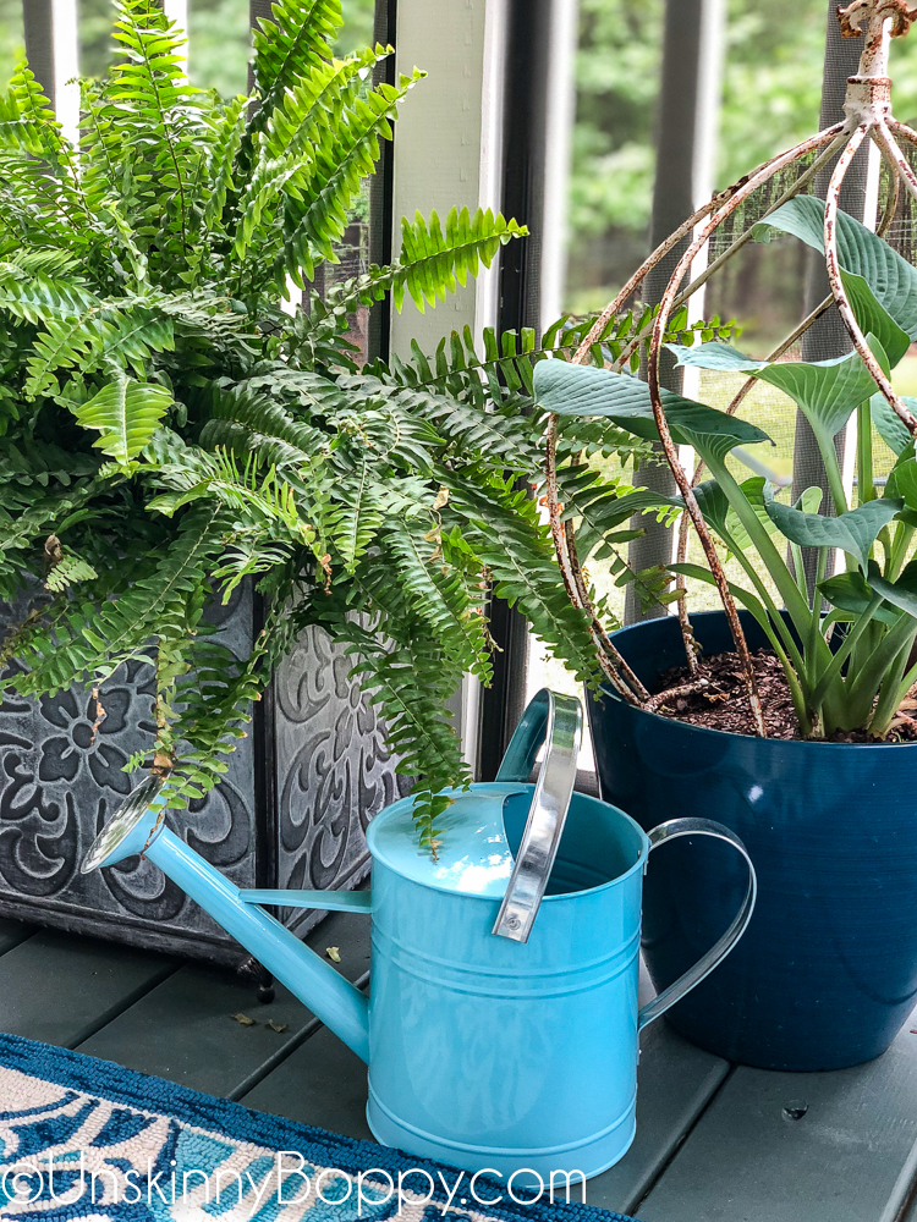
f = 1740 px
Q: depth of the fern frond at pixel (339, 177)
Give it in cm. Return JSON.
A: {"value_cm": 120.6}
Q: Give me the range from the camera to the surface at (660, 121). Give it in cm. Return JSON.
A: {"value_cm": 146.4}
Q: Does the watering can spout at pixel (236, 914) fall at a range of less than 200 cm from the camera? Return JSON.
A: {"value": true}
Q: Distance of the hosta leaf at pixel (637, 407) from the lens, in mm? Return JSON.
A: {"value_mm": 1115}
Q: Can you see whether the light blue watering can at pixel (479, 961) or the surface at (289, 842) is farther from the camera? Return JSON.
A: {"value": "surface at (289, 842)"}
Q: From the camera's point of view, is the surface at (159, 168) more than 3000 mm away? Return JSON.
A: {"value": false}
